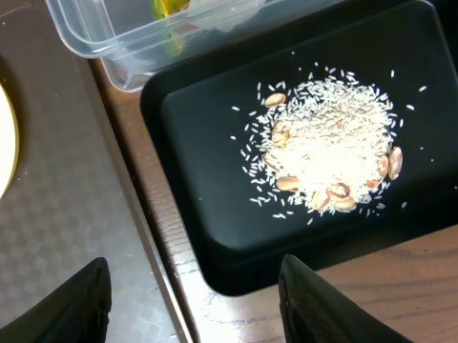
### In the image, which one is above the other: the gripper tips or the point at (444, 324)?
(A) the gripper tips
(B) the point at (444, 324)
A

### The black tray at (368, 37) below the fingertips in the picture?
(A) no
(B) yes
A

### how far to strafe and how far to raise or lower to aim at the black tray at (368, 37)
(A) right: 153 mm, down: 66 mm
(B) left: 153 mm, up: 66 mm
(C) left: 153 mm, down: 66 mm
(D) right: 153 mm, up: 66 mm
D

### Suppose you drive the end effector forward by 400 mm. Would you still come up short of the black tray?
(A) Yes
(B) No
B

